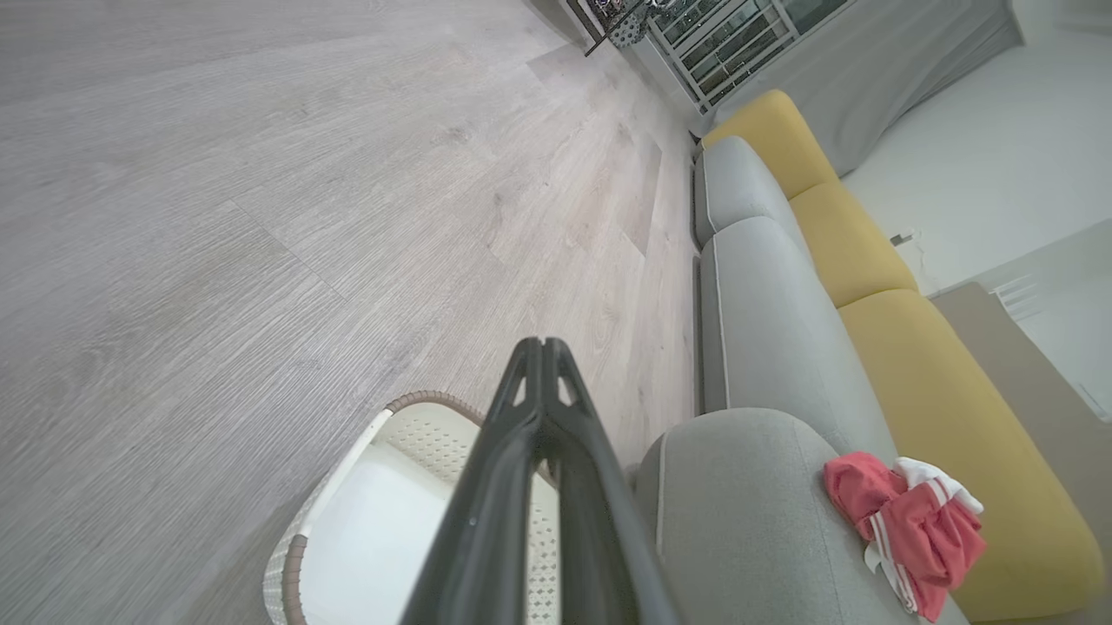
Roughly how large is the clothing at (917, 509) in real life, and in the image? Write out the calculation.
Actual span ≈ 14.6 cm
Endpoints: (864, 556), (953, 479)
Span in pixels = √((953 - 864)² + (556 - 479)²) = 118 px
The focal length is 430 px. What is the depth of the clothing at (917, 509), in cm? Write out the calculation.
Depth = focal length · actual span / span in pixels = 430 · 14.6 / 118 = 53.2 cm
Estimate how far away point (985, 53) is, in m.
2.94
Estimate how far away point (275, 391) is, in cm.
46.6
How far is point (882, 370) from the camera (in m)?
1.55
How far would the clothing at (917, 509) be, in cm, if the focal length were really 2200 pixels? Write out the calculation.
Depth = focal length · actual span / span in pixels = 2200 · 14.6 / 118 = 272.2 cm
